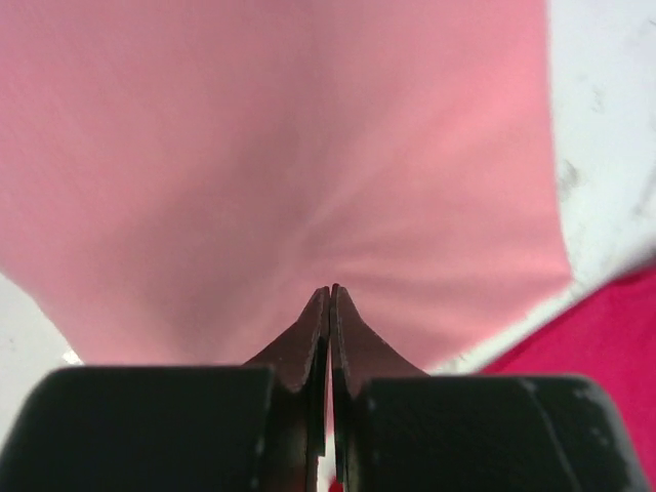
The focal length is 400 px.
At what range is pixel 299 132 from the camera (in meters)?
0.156

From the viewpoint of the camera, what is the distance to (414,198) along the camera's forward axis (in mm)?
178

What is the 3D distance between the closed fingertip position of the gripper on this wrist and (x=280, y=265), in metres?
0.033

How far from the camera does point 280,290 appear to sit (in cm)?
17.6

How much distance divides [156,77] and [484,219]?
148mm

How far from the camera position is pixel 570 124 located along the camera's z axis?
208 millimetres

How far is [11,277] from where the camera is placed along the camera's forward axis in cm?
13.5

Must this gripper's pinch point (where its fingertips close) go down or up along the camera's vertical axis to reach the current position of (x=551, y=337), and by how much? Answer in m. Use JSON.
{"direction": "down", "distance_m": 0.041}

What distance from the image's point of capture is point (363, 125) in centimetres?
16.5

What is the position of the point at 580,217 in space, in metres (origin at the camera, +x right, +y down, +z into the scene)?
(0.147, -0.018, 0.238)

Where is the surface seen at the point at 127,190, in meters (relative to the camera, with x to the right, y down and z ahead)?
(-0.072, -0.020, 0.140)

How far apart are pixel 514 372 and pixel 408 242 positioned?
145 millimetres

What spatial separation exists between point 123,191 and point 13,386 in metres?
0.086

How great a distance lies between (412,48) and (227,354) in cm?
15.1

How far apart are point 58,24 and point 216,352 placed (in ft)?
0.424

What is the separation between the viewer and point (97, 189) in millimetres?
135

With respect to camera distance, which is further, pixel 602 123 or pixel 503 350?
pixel 503 350

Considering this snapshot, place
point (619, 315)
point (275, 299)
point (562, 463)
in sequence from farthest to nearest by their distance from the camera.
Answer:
1. point (619, 315)
2. point (275, 299)
3. point (562, 463)

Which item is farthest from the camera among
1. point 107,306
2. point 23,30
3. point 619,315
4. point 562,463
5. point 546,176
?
point 619,315

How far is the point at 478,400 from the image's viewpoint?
0.106ft

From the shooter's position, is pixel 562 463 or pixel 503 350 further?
pixel 503 350

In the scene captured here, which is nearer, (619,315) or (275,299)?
(275,299)

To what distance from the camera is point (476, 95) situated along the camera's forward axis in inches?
7.09

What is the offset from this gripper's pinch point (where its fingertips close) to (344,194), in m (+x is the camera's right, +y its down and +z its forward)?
(0.006, -0.041, 0.022)

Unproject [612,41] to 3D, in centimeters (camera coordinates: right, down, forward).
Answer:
(14.0, -10.4, 20.0)

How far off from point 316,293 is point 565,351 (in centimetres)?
22.4

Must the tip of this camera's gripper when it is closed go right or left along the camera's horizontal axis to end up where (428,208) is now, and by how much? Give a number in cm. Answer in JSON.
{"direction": "right", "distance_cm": 4.4}
